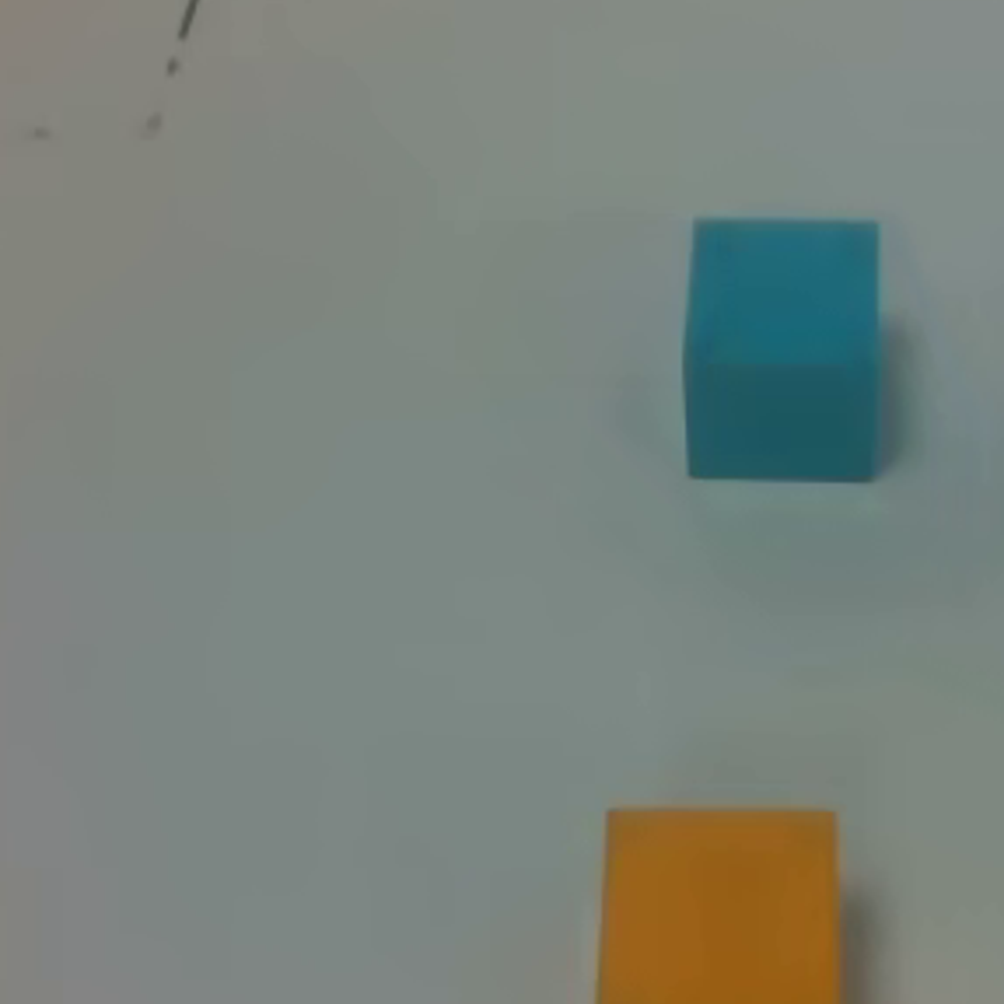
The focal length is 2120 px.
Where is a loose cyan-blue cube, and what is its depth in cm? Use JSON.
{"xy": [785, 348], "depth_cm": 38.8}
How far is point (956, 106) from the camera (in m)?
0.48
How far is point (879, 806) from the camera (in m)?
0.37
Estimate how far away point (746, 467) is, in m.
0.41
